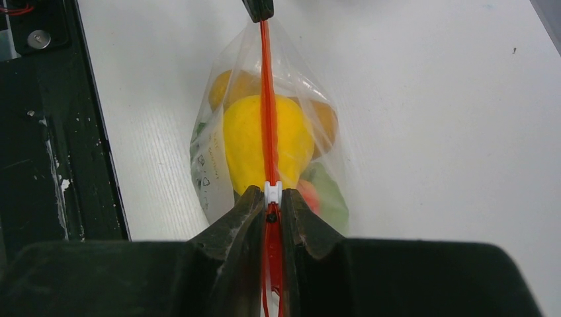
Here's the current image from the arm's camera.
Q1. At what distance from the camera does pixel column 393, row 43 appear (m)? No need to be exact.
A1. 0.44 m

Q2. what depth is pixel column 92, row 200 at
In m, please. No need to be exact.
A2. 0.36 m

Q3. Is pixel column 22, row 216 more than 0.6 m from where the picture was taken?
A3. no

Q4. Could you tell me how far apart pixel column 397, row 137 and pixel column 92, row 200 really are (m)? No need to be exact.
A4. 0.42 m

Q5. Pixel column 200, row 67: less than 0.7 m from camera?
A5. yes

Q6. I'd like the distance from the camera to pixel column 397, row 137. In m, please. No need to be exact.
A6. 0.41 m

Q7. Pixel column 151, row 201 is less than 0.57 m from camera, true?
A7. yes

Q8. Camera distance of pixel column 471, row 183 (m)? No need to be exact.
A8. 0.40 m

